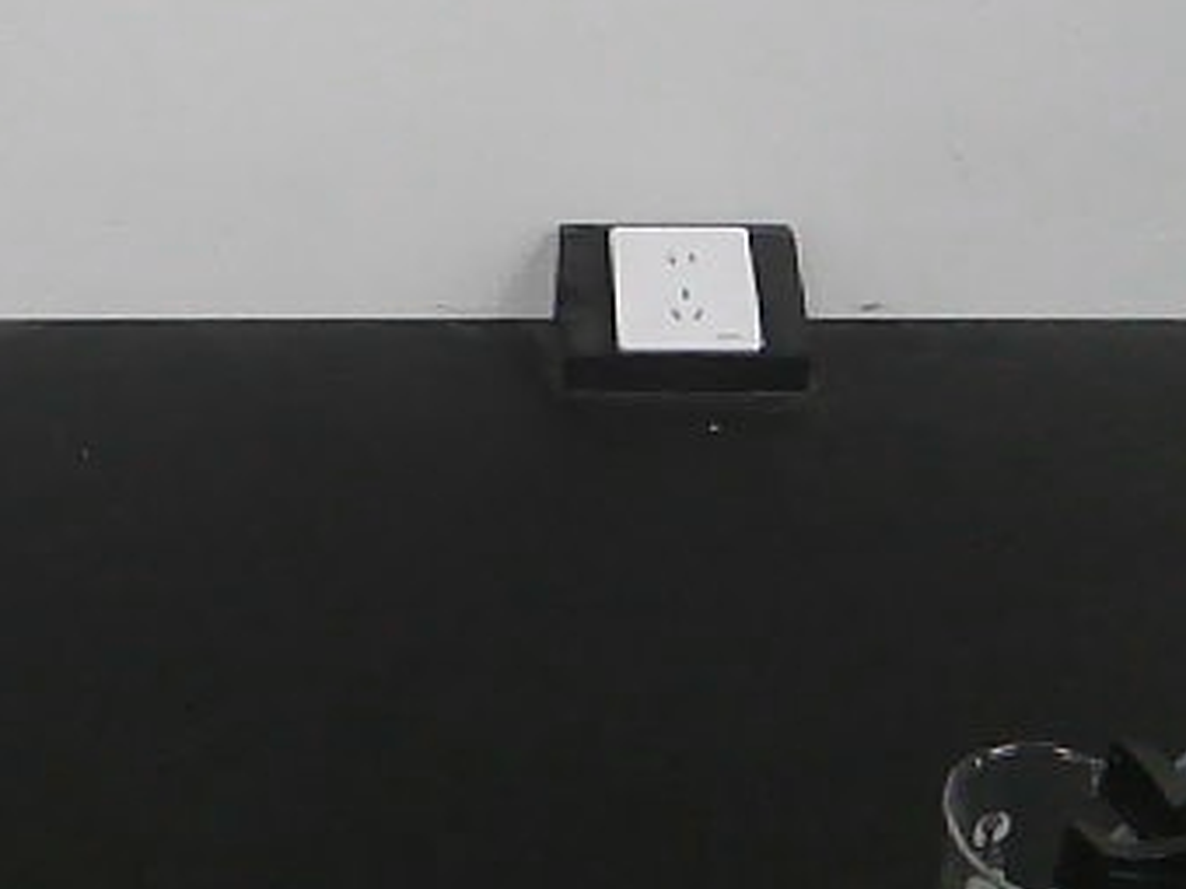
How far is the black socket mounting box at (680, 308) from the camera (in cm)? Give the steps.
Endpoints: (558, 308), (802, 308)
Actual size ~ 14.8 cm
Size in the image = 802 - 558 = 244 px
Focal length ~ 1720 px
Distance from the camera = focal length * actual size / size in the image = 1720 * 14.8 / 244 = 104.3 cm
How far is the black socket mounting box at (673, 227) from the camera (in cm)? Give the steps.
Endpoints: (558, 229), (788, 225)
Actual size ~ 14.3 cm
Size in the image = sqrt((788 - 558)**2 + (229 - 225)**2) = 230 px
Distance from the camera = focal length * actual size / size in the image = 1720 * 14.3 / 230 = 106.9 cm
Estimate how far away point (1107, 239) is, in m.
1.094
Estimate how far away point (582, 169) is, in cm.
106.7
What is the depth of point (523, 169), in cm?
106.5
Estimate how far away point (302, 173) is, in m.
1.064
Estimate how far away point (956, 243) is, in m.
1.086
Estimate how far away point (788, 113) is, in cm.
104.5
